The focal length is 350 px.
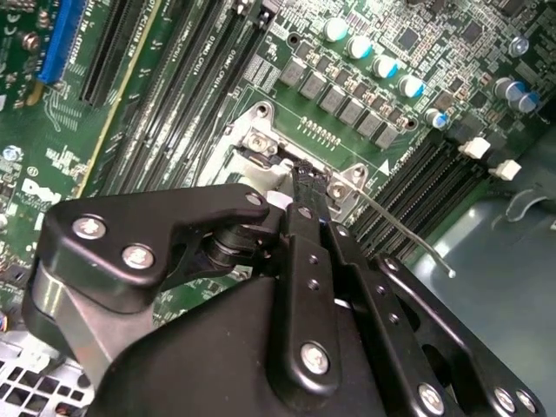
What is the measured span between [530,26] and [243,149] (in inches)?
5.20

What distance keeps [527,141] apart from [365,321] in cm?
13.9

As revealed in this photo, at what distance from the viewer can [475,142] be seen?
14.6 centimetres

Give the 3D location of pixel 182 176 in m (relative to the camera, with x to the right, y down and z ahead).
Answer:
(-0.047, -0.014, 0.171)

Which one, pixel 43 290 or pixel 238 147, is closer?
pixel 43 290

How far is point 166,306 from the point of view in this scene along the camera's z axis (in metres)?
0.212

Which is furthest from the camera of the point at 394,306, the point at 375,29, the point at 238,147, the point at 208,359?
the point at 238,147

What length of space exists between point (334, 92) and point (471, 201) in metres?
0.096

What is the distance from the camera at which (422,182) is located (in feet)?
0.556

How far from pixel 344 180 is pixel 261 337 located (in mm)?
111

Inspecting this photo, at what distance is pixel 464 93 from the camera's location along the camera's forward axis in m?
0.153

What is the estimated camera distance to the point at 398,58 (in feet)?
0.482

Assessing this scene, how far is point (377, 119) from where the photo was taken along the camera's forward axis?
0.152m

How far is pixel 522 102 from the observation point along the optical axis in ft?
0.483

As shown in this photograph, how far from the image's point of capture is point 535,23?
141 millimetres

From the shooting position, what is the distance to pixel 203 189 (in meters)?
0.107

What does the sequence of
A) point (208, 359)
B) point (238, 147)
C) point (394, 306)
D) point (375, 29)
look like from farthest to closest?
point (238, 147), point (375, 29), point (394, 306), point (208, 359)

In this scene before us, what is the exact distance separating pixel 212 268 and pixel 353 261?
0.046 m

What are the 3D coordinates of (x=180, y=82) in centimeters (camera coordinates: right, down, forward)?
(-4.2, -5.4, 15.0)

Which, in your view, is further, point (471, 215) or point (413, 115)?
point (471, 215)

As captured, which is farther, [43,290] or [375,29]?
[375,29]

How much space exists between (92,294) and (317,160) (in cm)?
12.5

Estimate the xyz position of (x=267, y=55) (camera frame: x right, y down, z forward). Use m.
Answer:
(-0.004, -0.064, 0.146)
